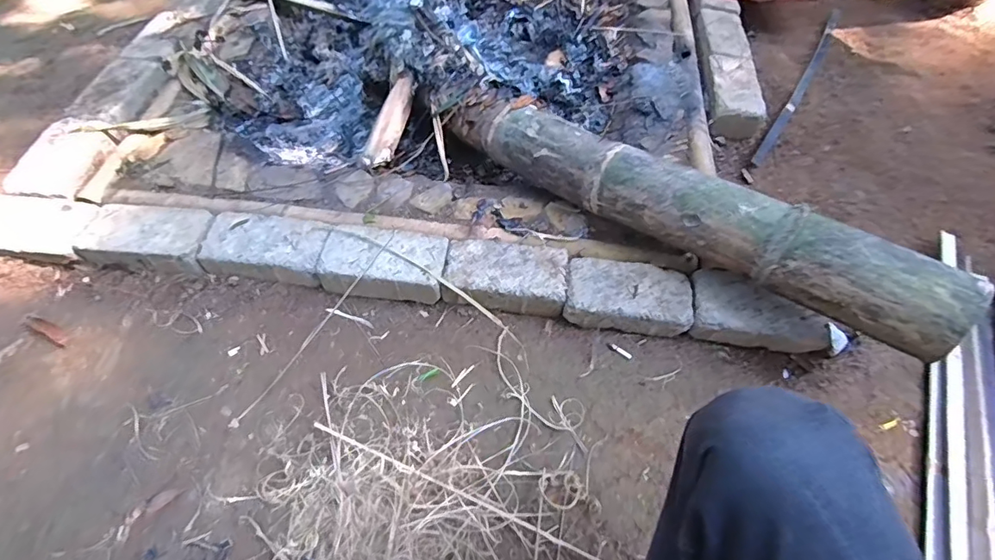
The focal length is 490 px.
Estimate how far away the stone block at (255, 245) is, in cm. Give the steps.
Edges: (202, 241), (319, 256)
Real span ≈ 21.1 cm
Span in pixels = √((319 − 202)² + (256 − 241)²) = 118 px
Distance from the camera = focal length × real span ÷ span in pixels = 490 × 21.1 ÷ 118 = 87.6 cm
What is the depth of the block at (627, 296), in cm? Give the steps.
Edges: (566, 293), (693, 308)
Real span ≈ 21.9 cm
Span in pixels = √((693 − 566)² + (308 − 293)²) = 128 px
Distance from the camera = focal length × real span ÷ span in pixels = 490 × 21.9 ÷ 128 = 83.8 cm
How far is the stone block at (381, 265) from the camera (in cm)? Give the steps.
Edges: (319, 256), (442, 272)
Real span ≈ 22.0 cm
Span in pixels = √((442 − 319)² + (272 − 256)²) = 124 px
Distance from the camera = focal length × real span ÷ span in pixels = 490 × 22.0 ÷ 124 = 86.9 cm
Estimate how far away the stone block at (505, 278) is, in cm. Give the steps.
Edges: (444, 270), (566, 284)
Real span ≈ 21.8 cm
Span in pixels = √((566 − 444)² + (284 − 270)²) = 123 px
Distance from the camera = focal length × real span ÷ span in pixels = 490 × 21.8 ÷ 123 = 86.8 cm
